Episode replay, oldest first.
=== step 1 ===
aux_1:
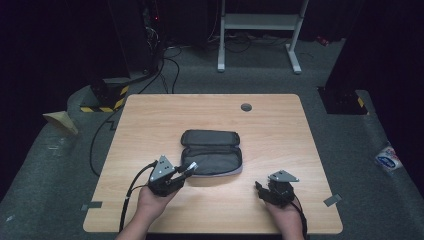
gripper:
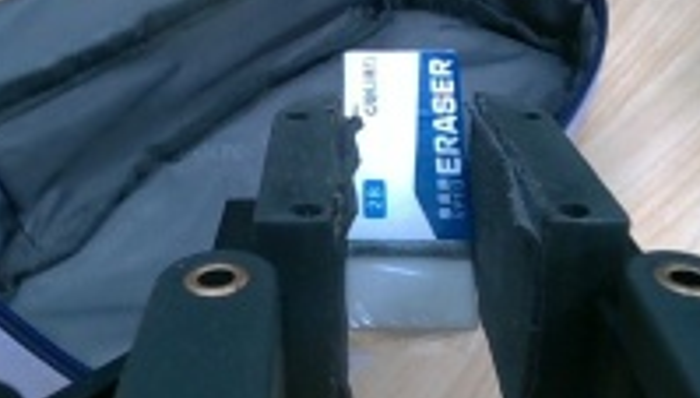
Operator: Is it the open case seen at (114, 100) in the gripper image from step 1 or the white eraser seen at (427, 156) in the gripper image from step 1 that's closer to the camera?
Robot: That would be the white eraser.
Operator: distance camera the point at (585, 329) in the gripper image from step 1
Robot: The depth is 7.9cm.
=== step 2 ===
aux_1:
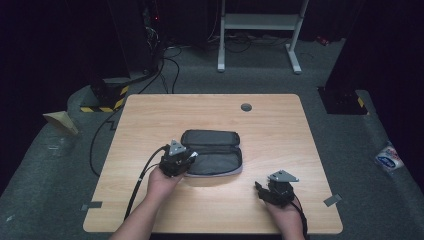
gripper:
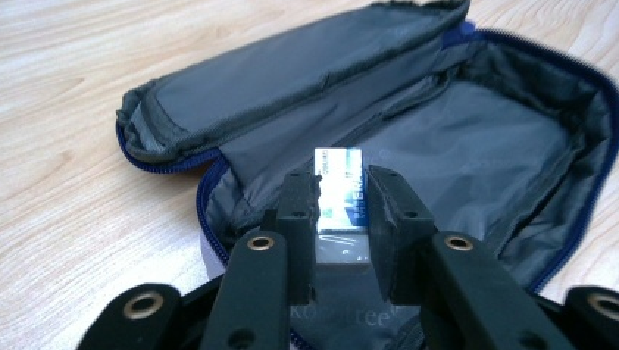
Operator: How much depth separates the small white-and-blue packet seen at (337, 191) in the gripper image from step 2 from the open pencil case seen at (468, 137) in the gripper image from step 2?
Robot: The gap is 8.6cm.
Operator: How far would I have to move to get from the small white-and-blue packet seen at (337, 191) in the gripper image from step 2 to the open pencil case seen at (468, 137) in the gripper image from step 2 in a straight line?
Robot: 12.5cm
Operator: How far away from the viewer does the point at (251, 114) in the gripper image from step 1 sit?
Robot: The point at (251, 114) in the gripper image from step 1 sits about 25.8cm away.
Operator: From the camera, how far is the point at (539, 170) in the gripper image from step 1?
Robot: It's about 8.5cm away.
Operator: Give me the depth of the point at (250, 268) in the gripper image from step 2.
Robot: Maybe 6.2cm.
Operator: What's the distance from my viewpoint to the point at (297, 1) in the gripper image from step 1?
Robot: Depth: 26.8cm.
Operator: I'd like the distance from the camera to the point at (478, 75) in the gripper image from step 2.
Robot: 21.8cm or so.
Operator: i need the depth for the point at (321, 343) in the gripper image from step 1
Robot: About 7.9cm.
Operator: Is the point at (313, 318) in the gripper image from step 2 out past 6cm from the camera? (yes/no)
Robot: Yes.
